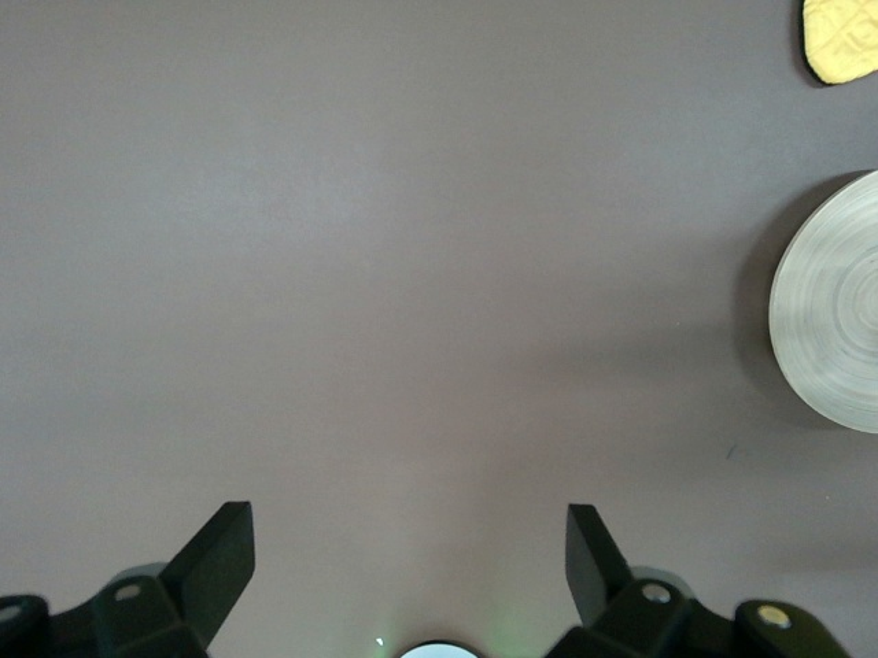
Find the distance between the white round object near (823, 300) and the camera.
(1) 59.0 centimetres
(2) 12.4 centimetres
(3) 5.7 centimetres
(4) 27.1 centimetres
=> 1
